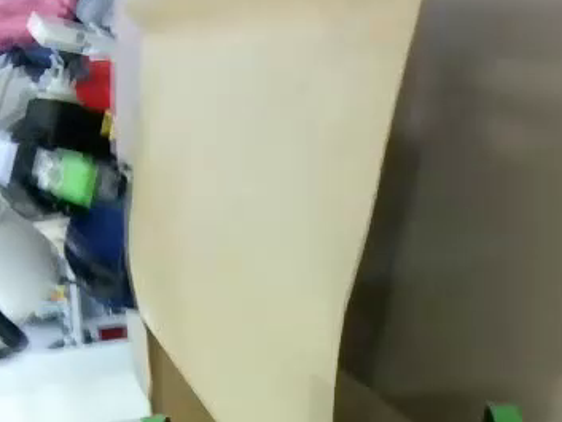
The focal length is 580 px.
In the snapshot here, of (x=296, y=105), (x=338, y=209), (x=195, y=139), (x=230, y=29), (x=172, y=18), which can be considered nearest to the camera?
(x=338, y=209)

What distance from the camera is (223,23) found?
23.6 centimetres

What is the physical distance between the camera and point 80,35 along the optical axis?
0.422 m

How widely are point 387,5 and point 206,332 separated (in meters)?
0.160

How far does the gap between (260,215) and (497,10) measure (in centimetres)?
11.4

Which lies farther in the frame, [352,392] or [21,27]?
[21,27]

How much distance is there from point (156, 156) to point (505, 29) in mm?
193

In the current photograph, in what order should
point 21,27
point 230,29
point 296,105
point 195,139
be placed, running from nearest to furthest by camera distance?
point 296,105 < point 230,29 < point 195,139 < point 21,27

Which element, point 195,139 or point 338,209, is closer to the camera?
point 338,209

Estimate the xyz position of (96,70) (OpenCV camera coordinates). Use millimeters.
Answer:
(-588, -450, 1745)

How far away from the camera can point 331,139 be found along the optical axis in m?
0.161

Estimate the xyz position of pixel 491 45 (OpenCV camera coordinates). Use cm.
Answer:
(7.6, -6.2, 19.8)

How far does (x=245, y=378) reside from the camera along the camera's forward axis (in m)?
0.212

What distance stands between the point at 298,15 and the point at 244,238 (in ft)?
0.265

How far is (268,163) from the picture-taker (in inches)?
7.64

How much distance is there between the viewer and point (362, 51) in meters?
0.153

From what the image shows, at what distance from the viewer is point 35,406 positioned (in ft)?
5.222

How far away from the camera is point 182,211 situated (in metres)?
0.271

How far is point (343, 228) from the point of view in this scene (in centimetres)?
15.4

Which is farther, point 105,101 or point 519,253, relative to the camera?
point 105,101

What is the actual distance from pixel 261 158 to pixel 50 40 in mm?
290

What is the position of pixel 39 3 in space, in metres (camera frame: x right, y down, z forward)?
(-0.779, -0.671, 1.670)

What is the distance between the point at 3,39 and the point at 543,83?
6.074 feet
